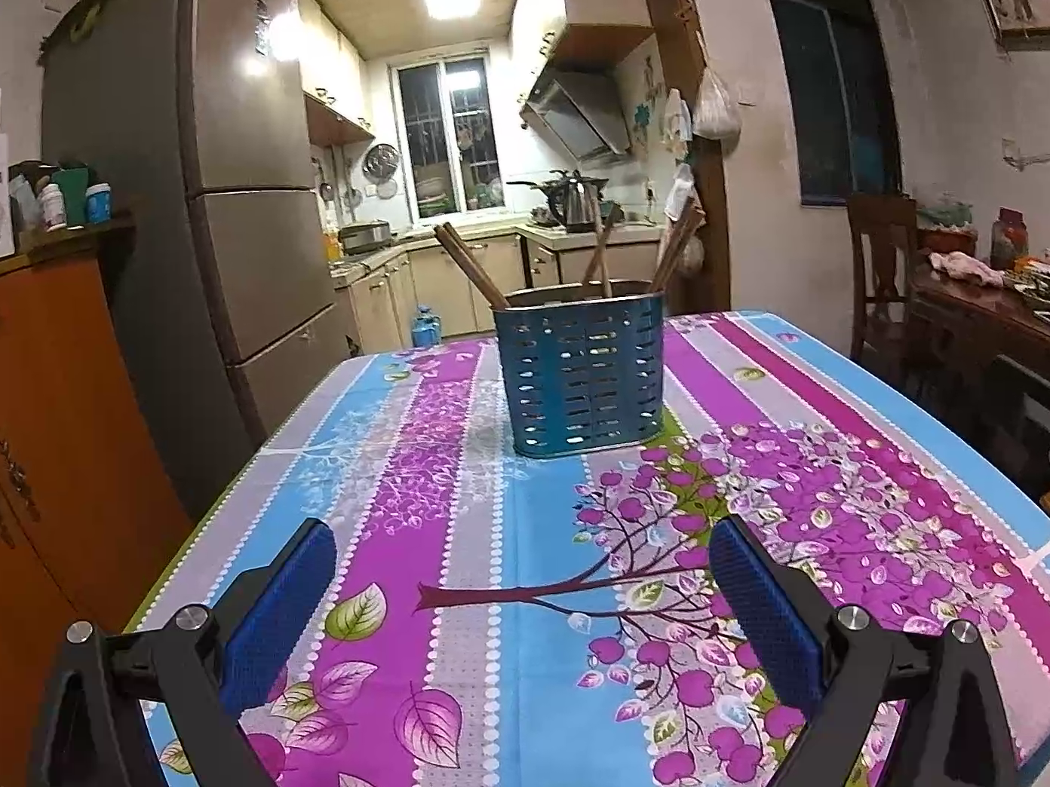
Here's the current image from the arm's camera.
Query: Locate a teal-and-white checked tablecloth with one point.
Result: Can't see any teal-and-white checked tablecloth
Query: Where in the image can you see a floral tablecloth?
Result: (446, 623)
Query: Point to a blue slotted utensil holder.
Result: (582, 370)
